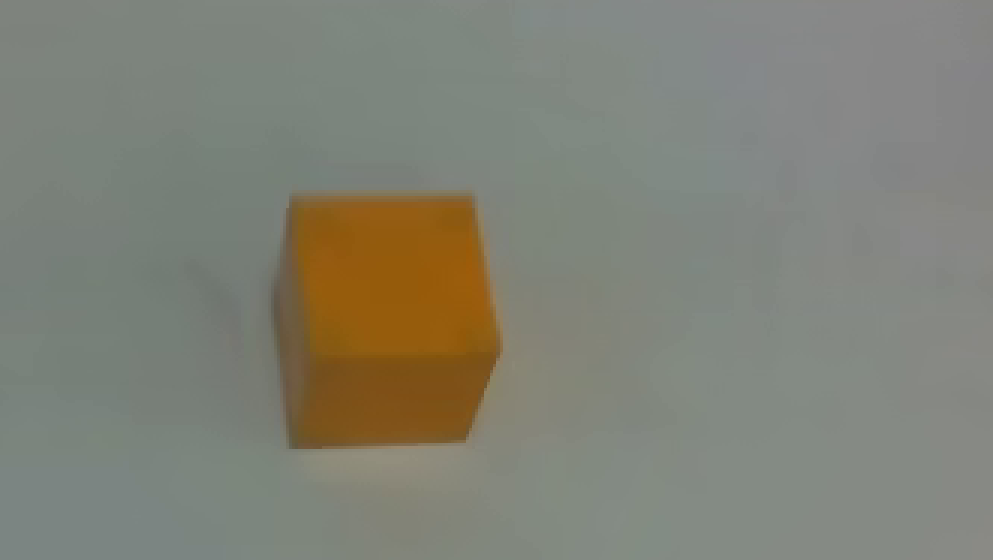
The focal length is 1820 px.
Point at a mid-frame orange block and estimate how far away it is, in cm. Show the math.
Position in the image: (386, 311)
Opposite edges: (386, 197), (386, 444)
Size in the image = 444 - 197 = 247 px
Real size ≈ 5.1 cm
Depth = focal length * real size / size in the image = 1820 * 5.1 / 247 = 37.6 cm
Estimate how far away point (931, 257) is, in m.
0.438
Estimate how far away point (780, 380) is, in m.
0.410
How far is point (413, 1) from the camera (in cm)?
47.1
